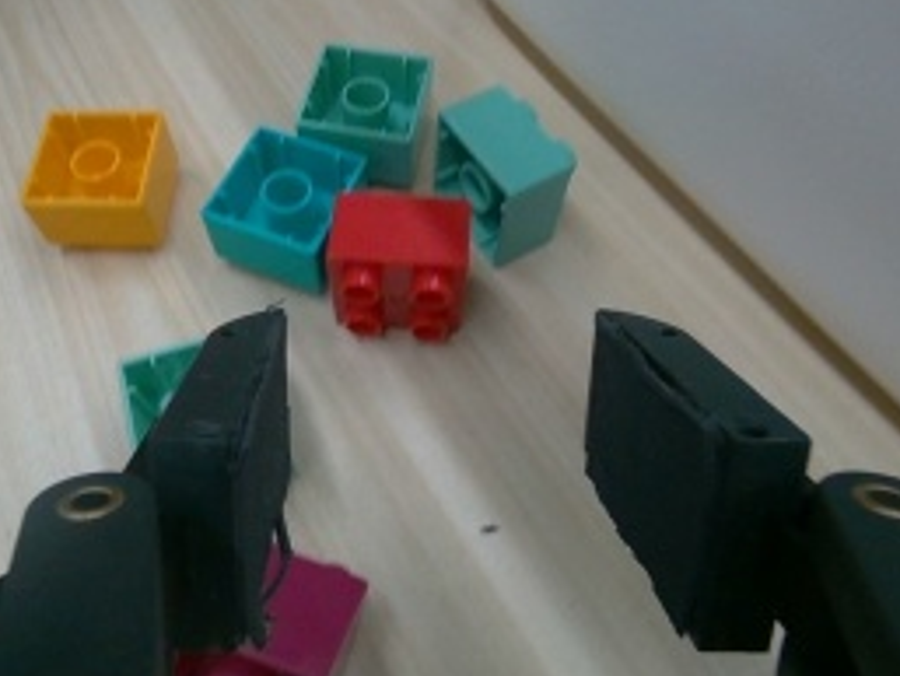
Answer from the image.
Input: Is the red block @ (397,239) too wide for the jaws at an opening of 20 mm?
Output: Yes
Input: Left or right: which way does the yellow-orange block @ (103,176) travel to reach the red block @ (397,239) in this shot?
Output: right
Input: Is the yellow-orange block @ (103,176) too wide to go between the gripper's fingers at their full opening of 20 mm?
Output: Yes
